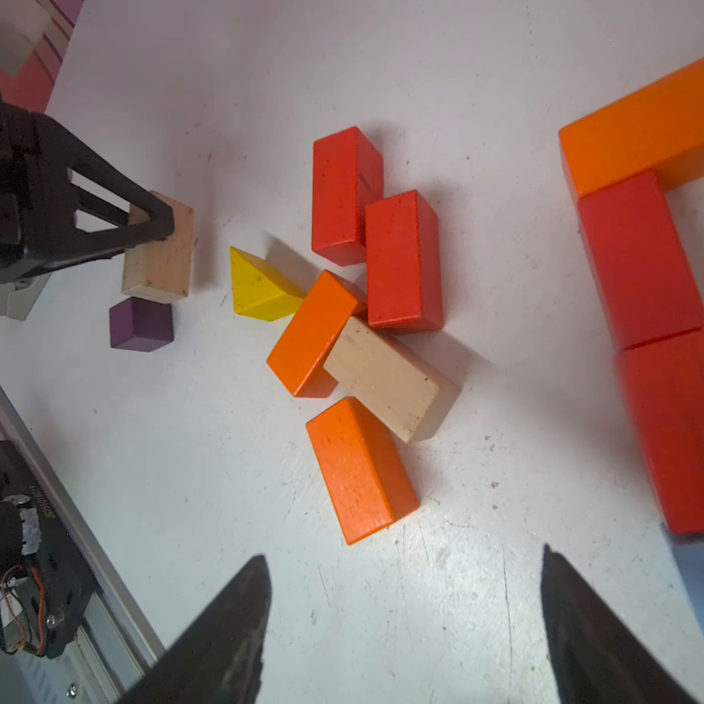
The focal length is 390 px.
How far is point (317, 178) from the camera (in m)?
0.220
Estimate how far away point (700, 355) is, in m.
0.135
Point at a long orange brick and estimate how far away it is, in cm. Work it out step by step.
Location: (680, 128)
Opposite edges: (636, 91), (682, 183)
Span in the image = √((682 − 636)² + (183 − 91)²) = 103 px
Real span ≈ 3.9 cm
Depth = focal length × real span / span in the image = 390 × 3.9 / 103 = 14.8 cm
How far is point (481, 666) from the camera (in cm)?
18.1
